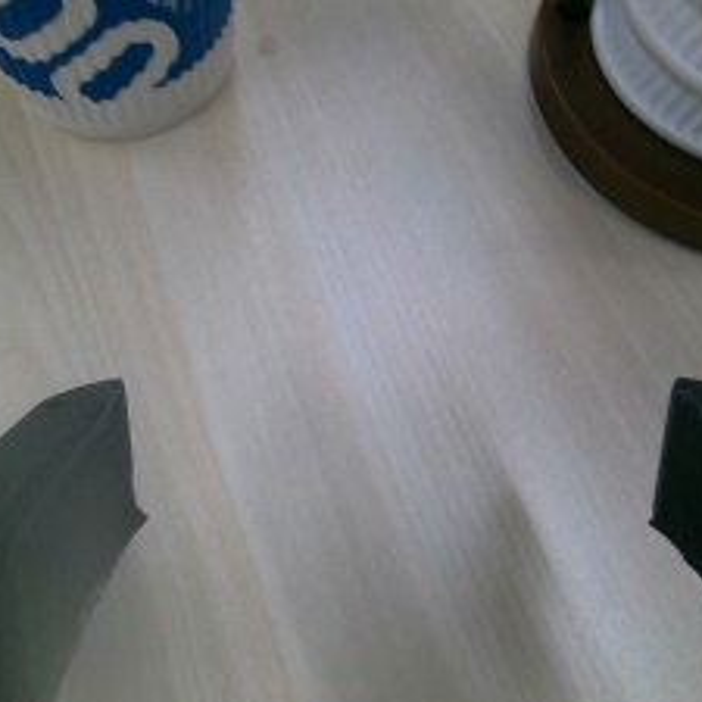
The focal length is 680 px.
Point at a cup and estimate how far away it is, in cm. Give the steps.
Position in the image: (117, 67)
Opposite edges: (1, 68), (226, 68)
Size in the image = 226 - 1 = 225 px
Physical size ≈ 5.0 cm
Depth = focal length * physical size / size in the image = 680 * 5.0 / 225 = 15.1 cm
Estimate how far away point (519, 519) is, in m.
0.14
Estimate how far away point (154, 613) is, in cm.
13.1
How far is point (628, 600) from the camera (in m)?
0.13
